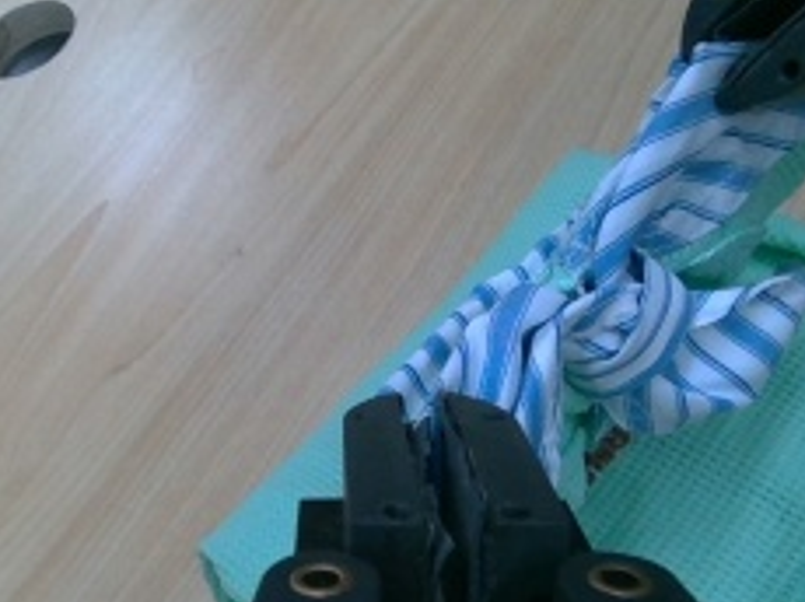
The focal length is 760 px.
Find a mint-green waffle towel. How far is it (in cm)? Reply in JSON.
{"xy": [761, 498], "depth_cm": 18.5}
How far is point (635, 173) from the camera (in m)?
0.130
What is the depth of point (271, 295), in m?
0.245
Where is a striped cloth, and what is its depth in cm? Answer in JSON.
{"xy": [586, 330], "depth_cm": 11.4}
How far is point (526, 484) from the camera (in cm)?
8.0
